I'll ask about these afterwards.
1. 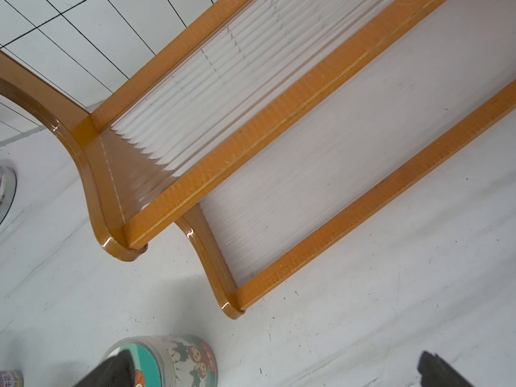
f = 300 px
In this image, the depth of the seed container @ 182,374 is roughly 0.268 m.
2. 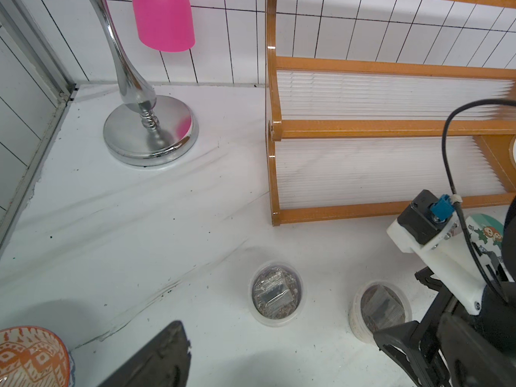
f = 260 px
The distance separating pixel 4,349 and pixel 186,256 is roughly 0.183 m.
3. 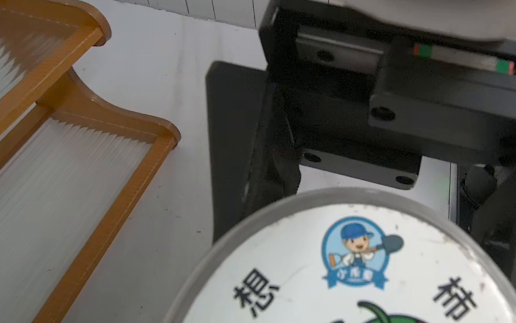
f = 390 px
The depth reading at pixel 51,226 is 0.472 m.
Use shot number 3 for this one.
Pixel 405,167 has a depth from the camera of 0.128 m.
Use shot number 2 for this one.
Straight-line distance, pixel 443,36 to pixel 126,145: 0.693 m.
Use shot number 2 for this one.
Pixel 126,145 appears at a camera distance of 0.468 m.
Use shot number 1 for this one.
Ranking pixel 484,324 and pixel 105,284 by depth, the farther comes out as pixel 105,284.
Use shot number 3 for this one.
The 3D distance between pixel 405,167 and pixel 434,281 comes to 0.062 m.
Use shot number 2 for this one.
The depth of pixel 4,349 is 0.329 m.
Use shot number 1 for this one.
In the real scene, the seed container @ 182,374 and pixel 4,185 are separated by 0.546 m, point to point.
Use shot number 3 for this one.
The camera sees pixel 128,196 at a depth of 0.473 m.
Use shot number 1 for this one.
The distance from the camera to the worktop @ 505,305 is 0.236 m.
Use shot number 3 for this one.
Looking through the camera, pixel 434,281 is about 0.071 m away.
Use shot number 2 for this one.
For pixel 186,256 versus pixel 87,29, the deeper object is pixel 87,29.
